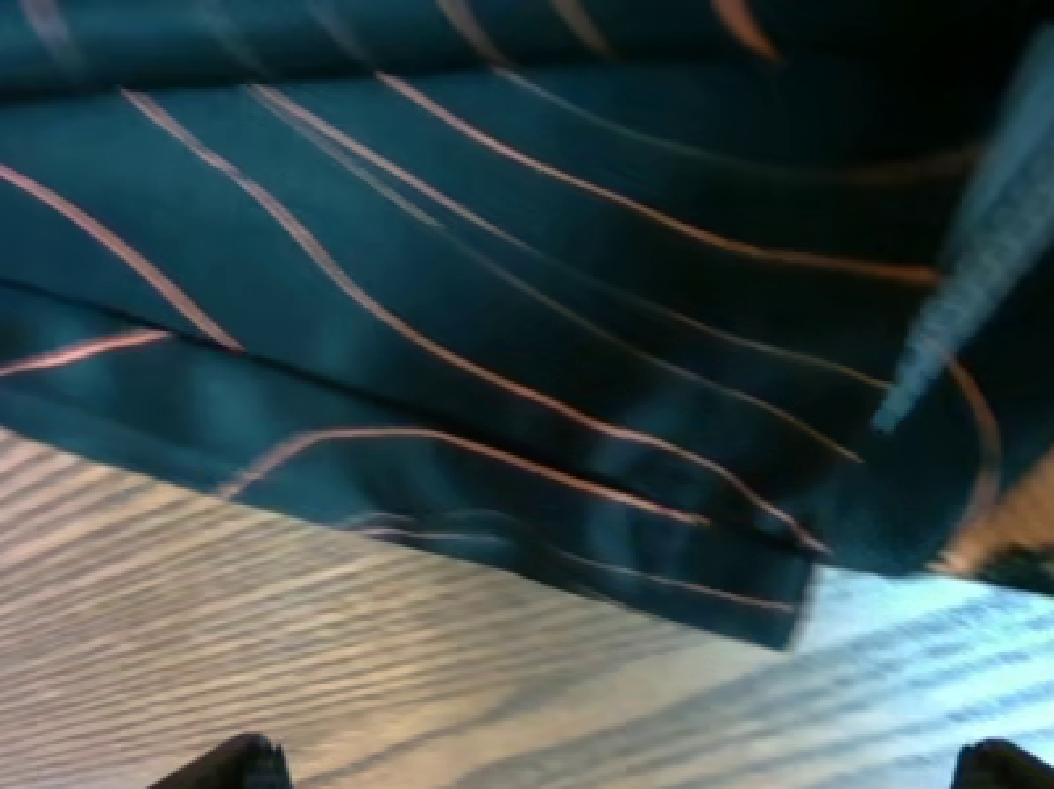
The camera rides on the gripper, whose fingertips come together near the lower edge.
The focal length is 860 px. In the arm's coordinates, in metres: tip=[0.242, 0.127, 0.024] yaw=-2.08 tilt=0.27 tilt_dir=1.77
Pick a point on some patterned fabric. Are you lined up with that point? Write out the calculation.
Patterned fabric: at (458, 274)
Where the gripper would land: (659, 612)
Offset right in the picture ≈ -0.025 m
Offset up in the picture ≈ 0.045 m
Picture right, in the arm's axes = (cos(yaw), sin(yaw)) = (cos(-2.08), sin(-2.08)) = (-0.487, -0.873)
Picture up, in the arm's axes = (-sin(yaw), cos(yaw)) = (0.873, -0.487)
Move = offset right * picture right + offset up * picture up = -0.025 * (-0.487, -0.873) + 0.045 * (0.873, -0.487) = (0.051, 0.000) m
Goal = tip + move = (0.242, 0.127) + (0.051, 0.000) = (0.293, 0.127) m
Length of the move = sqrt(0.051^2 + 0.000^2) = 0.051 m
Lined up (within 0.02 m)? 0.051 >= 0.02, so no
